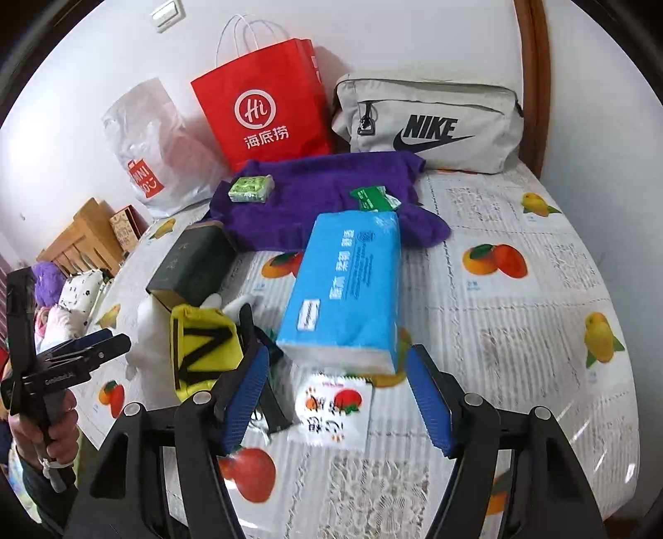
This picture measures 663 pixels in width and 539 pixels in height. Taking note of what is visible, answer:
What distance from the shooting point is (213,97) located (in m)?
0.359

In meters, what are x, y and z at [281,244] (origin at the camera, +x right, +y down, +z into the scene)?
(-0.073, -0.050, 0.328)

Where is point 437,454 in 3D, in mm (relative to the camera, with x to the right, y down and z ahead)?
(77, 134, 153)

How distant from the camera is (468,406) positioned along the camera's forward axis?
66 millimetres

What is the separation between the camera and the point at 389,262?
21.2 centimetres

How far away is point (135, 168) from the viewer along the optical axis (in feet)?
1.243

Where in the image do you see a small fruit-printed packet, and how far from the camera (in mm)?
[336, 411], 194 mm

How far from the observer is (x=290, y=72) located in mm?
331

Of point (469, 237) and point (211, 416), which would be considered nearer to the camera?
point (211, 416)

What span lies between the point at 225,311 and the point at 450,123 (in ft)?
1.423

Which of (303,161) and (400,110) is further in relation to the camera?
(303,161)

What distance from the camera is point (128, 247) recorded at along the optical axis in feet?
2.505

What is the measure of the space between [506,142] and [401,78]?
217 millimetres

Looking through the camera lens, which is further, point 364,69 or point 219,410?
point 364,69

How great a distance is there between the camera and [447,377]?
8.1 cm

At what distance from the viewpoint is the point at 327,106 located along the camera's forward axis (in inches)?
17.78

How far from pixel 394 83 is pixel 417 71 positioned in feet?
0.224

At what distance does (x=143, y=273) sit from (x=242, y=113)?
14.53 inches
